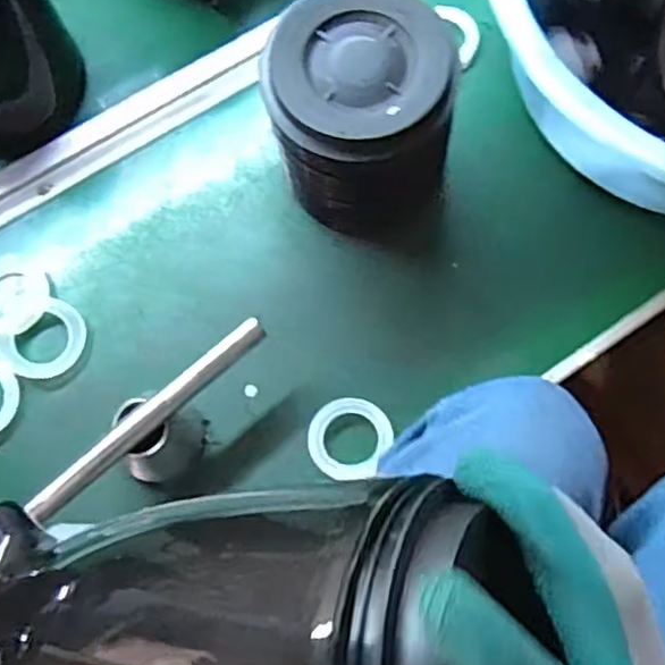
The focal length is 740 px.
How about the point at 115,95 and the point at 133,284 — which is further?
the point at 115,95

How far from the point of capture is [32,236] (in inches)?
22.41

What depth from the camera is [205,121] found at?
1.954 feet

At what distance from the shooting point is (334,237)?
56.5cm

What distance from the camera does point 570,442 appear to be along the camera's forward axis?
1.320ft

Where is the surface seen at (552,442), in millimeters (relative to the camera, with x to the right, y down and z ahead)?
(118, 59, 397)

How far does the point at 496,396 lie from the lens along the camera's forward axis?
42.3 cm

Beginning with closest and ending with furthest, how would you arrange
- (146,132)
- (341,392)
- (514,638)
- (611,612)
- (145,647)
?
(514,638) → (611,612) → (145,647) → (341,392) → (146,132)

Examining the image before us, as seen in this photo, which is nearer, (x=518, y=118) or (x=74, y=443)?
(x=74, y=443)

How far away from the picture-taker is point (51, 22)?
1.814 ft

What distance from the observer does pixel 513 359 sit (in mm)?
557

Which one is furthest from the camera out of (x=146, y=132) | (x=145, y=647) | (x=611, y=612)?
(x=146, y=132)

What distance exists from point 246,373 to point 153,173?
184 millimetres

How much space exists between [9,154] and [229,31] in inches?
8.41

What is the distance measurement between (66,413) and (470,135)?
1.248 ft

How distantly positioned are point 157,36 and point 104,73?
5.6 cm

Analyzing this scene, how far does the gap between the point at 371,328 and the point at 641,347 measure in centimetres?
30.6

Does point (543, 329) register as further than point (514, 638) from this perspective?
Yes

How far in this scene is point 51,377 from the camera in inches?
21.29

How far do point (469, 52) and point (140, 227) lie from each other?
30.3cm

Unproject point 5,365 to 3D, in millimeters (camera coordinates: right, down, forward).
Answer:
(-232, 23, 531)

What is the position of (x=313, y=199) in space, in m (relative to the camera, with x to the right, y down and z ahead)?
(-0.014, -0.102, 0.561)

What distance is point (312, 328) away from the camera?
551mm
